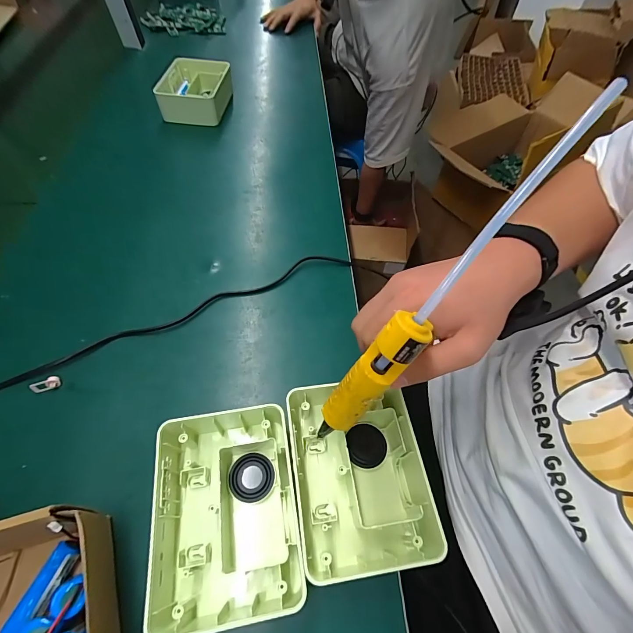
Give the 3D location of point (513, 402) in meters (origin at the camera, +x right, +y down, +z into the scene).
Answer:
(0.197, 0.085, 0.332)

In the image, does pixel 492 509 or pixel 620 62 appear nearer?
pixel 492 509

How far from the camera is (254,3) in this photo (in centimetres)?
96.7

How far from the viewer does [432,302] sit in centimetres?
22.0

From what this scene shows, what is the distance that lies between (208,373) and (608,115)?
1128mm

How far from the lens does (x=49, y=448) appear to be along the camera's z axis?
30.6 cm

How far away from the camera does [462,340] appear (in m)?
0.260

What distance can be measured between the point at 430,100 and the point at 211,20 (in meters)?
0.644

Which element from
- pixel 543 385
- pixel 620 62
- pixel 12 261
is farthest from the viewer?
pixel 620 62

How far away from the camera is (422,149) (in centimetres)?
168.7

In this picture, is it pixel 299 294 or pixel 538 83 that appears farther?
pixel 538 83

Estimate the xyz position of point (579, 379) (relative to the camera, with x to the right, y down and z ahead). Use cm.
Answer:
(22.8, 5.5, 29.0)

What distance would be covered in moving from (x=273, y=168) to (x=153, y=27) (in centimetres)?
62.7

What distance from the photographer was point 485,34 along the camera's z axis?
199.4cm

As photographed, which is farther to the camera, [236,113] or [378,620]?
[236,113]

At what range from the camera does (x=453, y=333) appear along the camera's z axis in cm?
26.3

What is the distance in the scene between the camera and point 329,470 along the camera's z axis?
30.4cm

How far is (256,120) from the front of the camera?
2.053ft

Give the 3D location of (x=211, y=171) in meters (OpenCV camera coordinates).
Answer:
(-0.170, -0.235, 0.541)

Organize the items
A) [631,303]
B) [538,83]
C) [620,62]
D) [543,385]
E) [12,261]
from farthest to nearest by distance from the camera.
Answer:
[538,83] → [620,62] → [12,261] → [543,385] → [631,303]

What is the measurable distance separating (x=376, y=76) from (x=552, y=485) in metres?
0.848

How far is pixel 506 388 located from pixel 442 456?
0.339ft

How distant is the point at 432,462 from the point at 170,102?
26.81 inches
